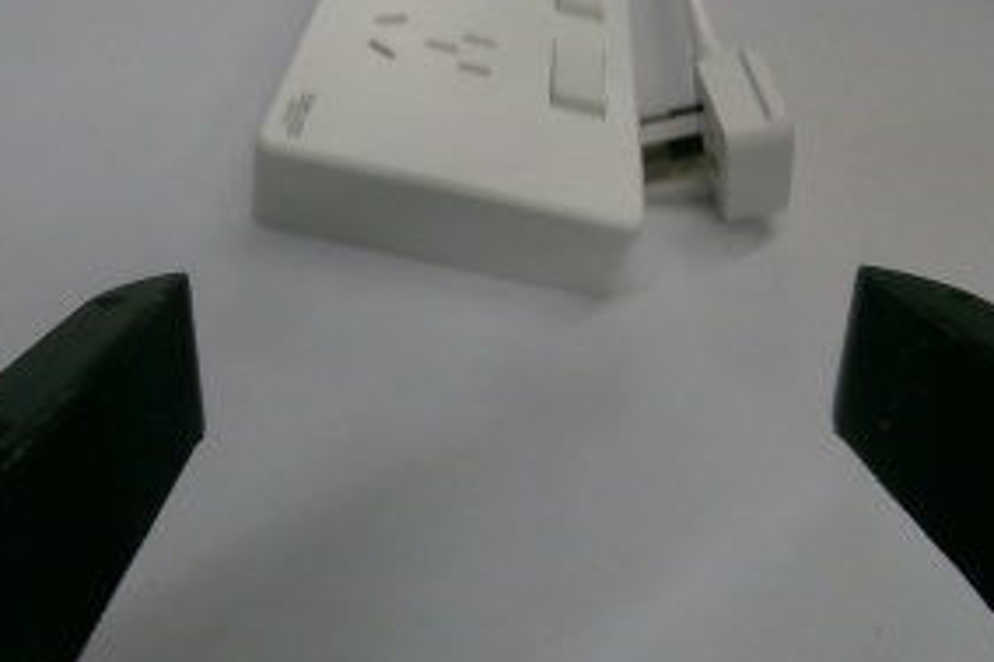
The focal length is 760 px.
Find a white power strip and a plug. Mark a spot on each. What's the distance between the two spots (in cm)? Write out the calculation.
White power strip: at (449, 134), depth: about 17.1 cm
Plug: at (743, 124), depth: about 18.0 cm
Gap across the image: about 7.0 cm
Depth gap = 18.0 - 17.1 = 0.9 cm
Straight-line distance = sqrt(gap across the image^2 + depth gap^2) = sqrt(7.0^2 + 0.9^2) = 7.1 cm
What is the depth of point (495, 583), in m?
0.132
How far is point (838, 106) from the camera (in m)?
0.253
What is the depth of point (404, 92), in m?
0.177
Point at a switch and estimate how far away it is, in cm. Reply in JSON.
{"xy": [579, 64], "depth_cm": 19.5}
